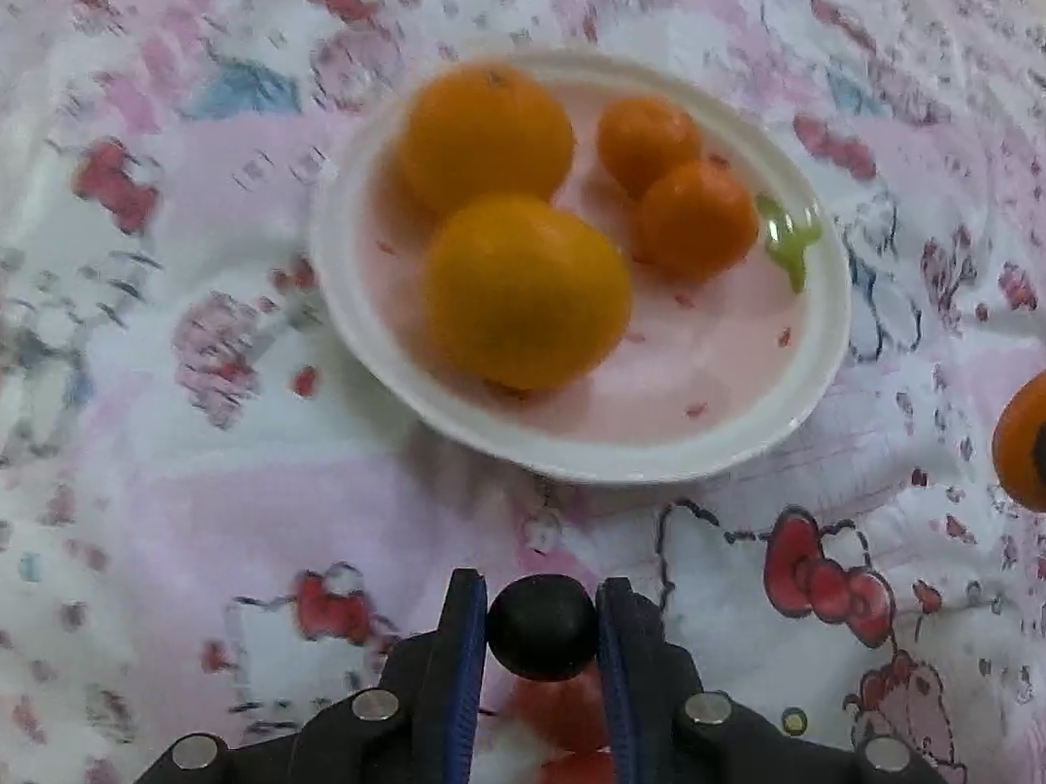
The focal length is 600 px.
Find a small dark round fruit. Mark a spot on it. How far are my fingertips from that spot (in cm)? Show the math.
Where the fingertips would meet: at (536, 599), depth ≈ 13.1 cm
Small dark round fruit: at (543, 629), depth ≈ 10.9 cm
Forward = object depth − fingertip depth = 10.9 − 13.1 = -2.2 cm
Right of the fingertips ≈ 0.1 cm
Down from the fingertips ≈ 0.0 cm
Total distance = √(forward² + right² + down²) = √((-2.2)² + 0.1² + 0.0²) = 2.2 cm
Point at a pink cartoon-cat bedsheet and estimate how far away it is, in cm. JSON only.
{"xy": [126, 440], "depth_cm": 15.0}
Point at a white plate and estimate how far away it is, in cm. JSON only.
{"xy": [726, 461], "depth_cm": 17.0}
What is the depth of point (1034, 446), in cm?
11.2
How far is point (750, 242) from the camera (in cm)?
20.2
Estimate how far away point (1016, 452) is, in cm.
12.0
